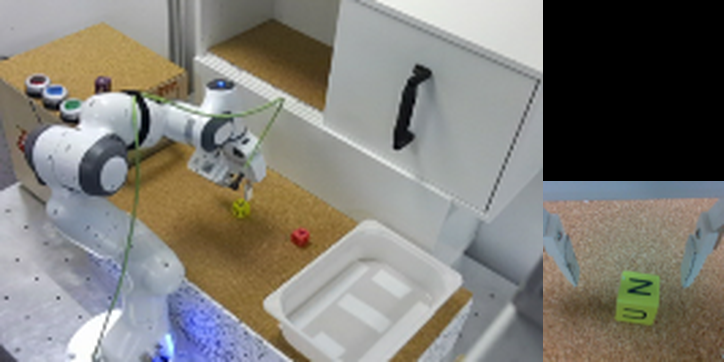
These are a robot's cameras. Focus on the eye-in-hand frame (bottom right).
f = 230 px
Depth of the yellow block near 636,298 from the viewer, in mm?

~187 millimeters

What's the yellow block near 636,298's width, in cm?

~3.2 centimeters

